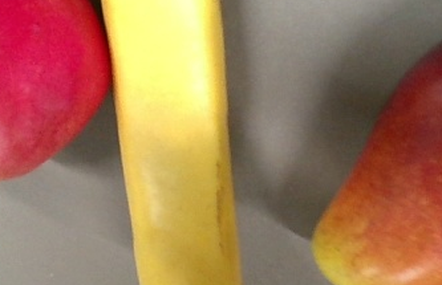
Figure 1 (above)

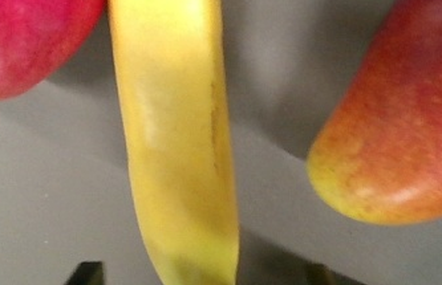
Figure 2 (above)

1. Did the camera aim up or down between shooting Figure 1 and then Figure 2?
down
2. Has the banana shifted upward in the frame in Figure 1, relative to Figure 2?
no
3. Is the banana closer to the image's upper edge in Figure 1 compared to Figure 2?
no
